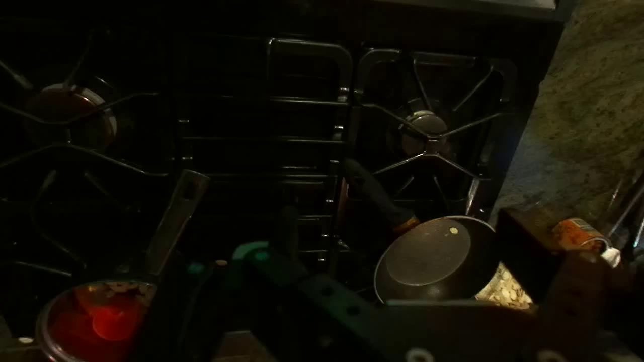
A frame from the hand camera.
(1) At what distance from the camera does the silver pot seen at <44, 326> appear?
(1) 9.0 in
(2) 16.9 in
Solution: (2)
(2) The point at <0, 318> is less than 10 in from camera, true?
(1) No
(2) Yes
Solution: (1)
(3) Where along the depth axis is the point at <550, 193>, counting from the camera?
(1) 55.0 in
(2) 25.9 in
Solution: (2)
